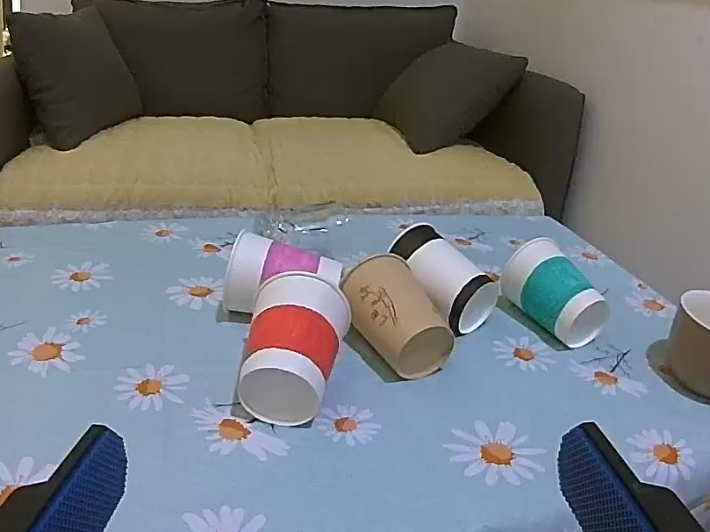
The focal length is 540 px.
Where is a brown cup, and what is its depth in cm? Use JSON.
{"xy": [389, 304], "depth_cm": 40.3}
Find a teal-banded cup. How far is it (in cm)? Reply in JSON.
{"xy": [541, 280], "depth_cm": 46.7}
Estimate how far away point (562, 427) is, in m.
0.36
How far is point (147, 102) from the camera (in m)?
1.27
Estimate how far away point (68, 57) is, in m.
0.98
